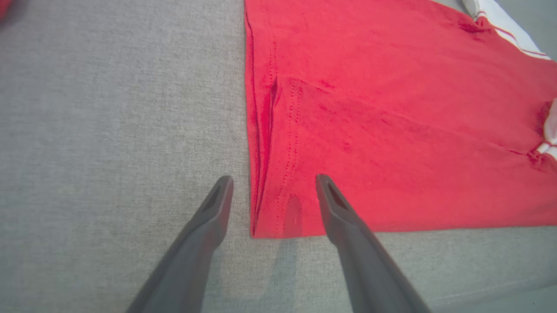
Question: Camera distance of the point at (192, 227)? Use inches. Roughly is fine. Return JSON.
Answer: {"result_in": 3}

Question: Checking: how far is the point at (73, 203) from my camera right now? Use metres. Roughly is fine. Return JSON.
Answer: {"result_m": 0.11}

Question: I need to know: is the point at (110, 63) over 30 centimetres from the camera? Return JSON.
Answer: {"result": false}

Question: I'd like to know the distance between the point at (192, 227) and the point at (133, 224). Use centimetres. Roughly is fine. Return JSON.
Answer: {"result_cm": 7}

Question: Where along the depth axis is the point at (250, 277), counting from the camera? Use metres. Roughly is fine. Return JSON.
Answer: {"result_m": 0.13}

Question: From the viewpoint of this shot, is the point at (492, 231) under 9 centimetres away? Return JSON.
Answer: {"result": false}

